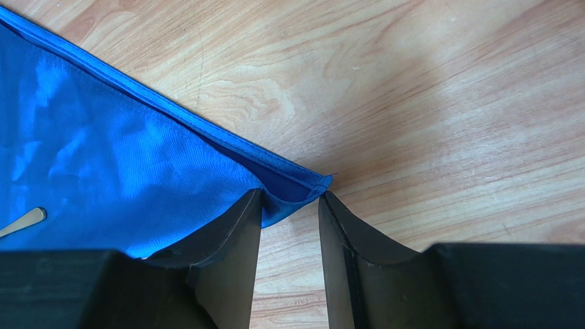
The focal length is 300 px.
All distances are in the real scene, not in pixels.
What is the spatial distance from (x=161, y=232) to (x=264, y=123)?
0.101 metres

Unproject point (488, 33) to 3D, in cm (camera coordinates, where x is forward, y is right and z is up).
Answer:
(12.0, 7.8, 5.2)

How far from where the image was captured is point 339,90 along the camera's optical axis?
14.4cm

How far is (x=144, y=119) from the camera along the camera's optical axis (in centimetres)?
18.5

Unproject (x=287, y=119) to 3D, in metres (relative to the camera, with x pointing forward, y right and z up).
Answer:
(0.155, -0.003, 0.023)

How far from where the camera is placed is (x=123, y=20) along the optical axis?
179mm

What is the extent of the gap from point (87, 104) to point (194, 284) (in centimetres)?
19.9

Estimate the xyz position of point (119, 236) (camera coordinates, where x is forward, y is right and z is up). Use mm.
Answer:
(208, -120, -50)

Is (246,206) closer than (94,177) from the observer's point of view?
Yes

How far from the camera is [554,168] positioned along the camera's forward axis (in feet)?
0.395

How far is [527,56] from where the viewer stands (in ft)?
0.383

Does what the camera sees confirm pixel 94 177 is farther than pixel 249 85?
Yes

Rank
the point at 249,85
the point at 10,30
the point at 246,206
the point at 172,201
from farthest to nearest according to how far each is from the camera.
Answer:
the point at 10,30 > the point at 172,201 > the point at 249,85 > the point at 246,206

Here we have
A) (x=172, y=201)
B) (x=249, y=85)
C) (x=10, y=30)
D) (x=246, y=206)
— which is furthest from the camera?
(x=10, y=30)

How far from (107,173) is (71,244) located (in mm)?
75

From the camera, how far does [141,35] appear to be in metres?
0.177

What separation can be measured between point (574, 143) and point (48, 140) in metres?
0.308

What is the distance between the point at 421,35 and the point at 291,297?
15.0 centimetres

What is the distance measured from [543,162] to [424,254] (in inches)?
4.64

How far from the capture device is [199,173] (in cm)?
17.7

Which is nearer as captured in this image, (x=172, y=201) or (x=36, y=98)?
(x=172, y=201)

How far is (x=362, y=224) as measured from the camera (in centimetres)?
9.9

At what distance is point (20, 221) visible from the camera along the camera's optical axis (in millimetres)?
251
